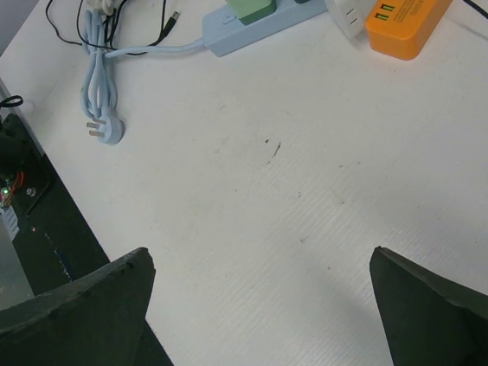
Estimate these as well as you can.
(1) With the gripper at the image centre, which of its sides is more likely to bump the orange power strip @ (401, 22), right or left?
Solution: Right
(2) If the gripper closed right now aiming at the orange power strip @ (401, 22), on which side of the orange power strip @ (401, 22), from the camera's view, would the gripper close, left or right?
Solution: Left
